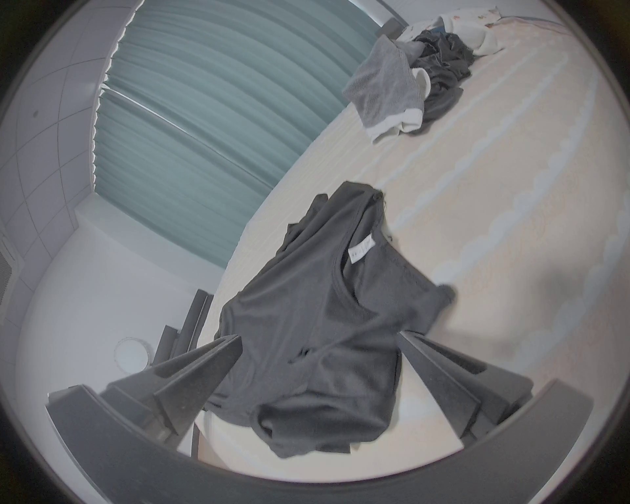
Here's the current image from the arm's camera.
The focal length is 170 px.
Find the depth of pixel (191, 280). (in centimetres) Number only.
210.6
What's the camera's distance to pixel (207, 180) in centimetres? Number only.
151.0
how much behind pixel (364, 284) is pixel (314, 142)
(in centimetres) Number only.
79.3
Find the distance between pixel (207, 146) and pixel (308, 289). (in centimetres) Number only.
175.8
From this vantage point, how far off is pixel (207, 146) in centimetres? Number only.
125.8
